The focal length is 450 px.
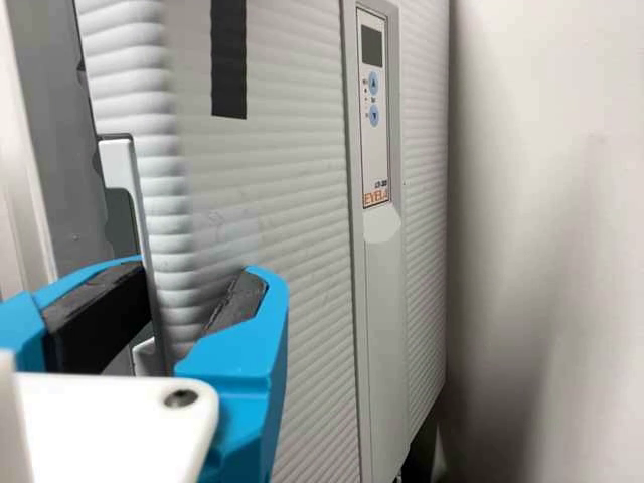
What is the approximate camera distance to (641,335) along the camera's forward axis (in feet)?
0.90
